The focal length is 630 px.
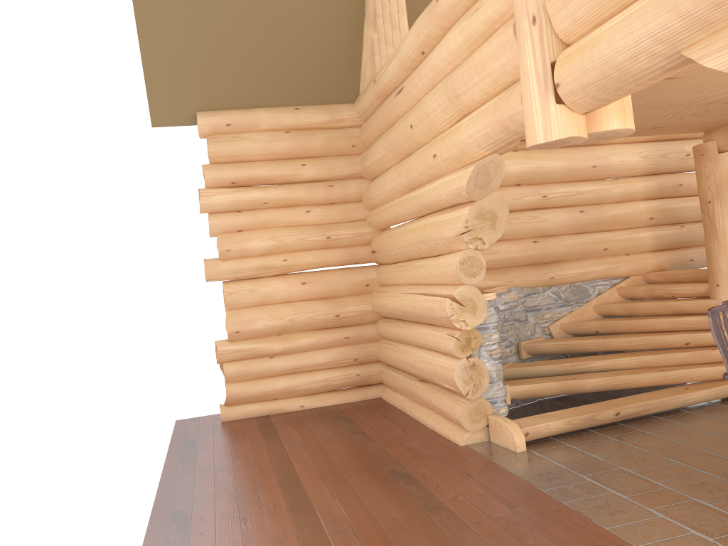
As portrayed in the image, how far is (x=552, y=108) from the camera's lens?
420 centimetres

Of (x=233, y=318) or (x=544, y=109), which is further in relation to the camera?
(x=233, y=318)

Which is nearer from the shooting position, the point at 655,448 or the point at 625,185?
the point at 655,448

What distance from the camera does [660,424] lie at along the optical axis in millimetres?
6382

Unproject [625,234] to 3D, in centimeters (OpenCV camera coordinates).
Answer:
(343, -50, 829)

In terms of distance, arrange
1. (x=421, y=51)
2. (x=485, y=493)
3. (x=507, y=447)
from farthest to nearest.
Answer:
(x=421, y=51) → (x=507, y=447) → (x=485, y=493)

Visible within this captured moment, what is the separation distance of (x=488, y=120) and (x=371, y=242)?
4.42 metres

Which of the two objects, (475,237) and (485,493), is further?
(475,237)

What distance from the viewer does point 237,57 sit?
856 centimetres

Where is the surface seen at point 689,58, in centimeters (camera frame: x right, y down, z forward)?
(166, -109, 321)

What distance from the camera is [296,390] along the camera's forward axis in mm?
9089

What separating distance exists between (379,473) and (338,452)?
93cm

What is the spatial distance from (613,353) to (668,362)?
1182mm

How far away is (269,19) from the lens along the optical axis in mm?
8357

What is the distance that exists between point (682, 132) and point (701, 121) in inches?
22.5

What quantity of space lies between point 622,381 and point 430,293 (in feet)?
7.54

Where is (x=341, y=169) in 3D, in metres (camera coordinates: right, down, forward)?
(-0.33, -1.52, 9.25)

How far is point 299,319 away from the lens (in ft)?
29.7

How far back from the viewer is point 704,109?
19.6 ft

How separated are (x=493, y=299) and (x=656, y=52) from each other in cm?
359

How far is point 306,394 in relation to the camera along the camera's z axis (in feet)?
30.1

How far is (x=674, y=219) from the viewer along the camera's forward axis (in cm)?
846

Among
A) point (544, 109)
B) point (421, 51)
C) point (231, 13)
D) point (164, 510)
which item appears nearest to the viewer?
point (544, 109)
